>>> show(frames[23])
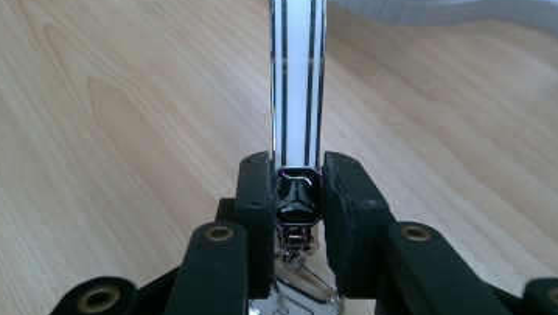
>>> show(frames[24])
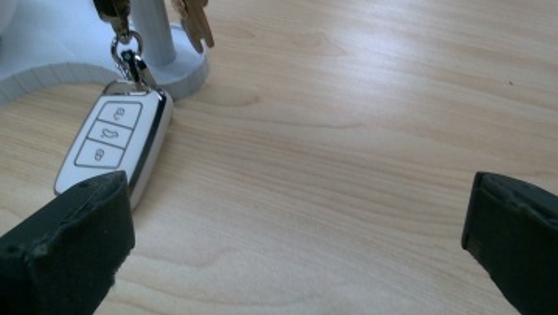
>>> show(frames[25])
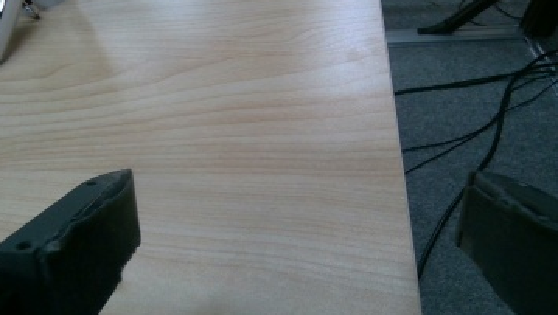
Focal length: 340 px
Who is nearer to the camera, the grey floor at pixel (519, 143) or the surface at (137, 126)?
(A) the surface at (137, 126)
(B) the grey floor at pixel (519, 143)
A
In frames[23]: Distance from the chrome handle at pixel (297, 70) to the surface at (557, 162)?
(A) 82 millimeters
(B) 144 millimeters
B
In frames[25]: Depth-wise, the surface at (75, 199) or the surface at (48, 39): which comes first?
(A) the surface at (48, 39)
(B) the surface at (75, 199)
B
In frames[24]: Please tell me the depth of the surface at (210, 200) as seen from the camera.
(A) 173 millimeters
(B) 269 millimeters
A
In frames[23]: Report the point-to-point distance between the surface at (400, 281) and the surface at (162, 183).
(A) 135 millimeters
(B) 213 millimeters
A
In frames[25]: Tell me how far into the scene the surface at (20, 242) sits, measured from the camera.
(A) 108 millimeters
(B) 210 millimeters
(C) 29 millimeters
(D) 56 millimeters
D
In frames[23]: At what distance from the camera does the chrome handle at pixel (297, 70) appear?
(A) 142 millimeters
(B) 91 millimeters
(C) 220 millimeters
B
